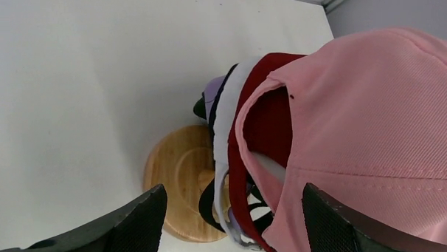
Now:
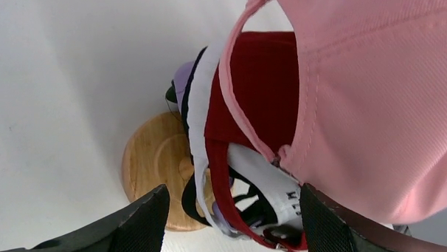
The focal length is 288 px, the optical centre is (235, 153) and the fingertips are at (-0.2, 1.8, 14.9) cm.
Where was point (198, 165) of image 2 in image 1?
[219, 170]
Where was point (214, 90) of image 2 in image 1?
[240, 101]
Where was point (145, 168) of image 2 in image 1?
[166, 174]
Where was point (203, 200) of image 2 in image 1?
[219, 206]
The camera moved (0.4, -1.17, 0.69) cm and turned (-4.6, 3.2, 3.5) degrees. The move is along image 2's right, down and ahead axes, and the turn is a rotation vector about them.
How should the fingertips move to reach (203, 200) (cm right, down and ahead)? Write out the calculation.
In image 1: (219, 206)
Lens distortion: small
Corrected for the turn = (219, 206) rotated by (4.6, -3.2, -3.5) degrees = (206, 184)
Shift in y = 184 - 200 = -16 px
Pixels from centre = 184 - 153 = 31 px
Depth = (focal length * move down - pixels from centre * move ahead) / shift = (288 * (-1.17) - 31 * 0.69) / (-16) = (-336.96 - 21.39) / (-16) = -358.35 / (-16) = 22.4 cm
Right of the camera = (x - centre x) * depth / focal length = (203 - 235) * 22.4 / 288 = -2.5 cm
Down from the camera = (y - centre y) * depth / focal length = (200 - 153) * 22.4 / 288 = 3.7 cm
Offset = (right, down, depth) - fingertips = (-2.5, 3.7, 22.4) - (-0.2, 1.8, 14.9) = (-2.3, 1.9, 7.5) cm
If I closed now, would that point be between the fingertips? no
